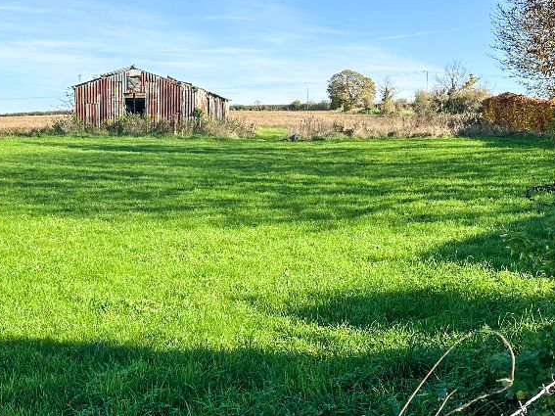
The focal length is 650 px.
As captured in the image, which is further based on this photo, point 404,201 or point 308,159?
point 308,159

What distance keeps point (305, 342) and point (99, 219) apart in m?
6.81

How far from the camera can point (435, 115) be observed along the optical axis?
40422 mm

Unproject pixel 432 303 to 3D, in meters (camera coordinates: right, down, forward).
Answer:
(1.44, 0.88, 6.06)

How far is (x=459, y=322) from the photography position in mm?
5500

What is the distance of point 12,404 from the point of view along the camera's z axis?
4.40 m

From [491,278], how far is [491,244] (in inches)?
65.2

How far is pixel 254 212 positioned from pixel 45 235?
3442 millimetres

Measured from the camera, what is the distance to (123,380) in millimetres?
4688

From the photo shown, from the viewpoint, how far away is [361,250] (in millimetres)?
8487

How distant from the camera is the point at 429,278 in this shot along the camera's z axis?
6929 mm

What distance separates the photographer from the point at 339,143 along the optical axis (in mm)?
30619

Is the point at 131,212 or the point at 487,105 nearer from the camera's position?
the point at 131,212

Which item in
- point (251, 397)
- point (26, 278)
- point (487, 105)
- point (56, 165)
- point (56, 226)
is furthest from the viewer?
point (487, 105)

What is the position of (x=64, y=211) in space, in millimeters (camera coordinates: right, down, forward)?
(-3803, 48, 11962)

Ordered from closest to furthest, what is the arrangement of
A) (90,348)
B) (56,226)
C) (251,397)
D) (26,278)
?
1. (251,397)
2. (90,348)
3. (26,278)
4. (56,226)

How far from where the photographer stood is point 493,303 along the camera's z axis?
5.97m

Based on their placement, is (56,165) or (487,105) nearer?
(56,165)

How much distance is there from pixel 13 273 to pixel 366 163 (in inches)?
529

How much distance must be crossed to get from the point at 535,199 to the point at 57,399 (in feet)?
32.0

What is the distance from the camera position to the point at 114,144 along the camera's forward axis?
29.6 metres

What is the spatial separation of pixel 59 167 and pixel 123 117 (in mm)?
19875

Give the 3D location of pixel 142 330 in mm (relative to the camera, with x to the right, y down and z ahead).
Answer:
(-1147, 1038, 5749)
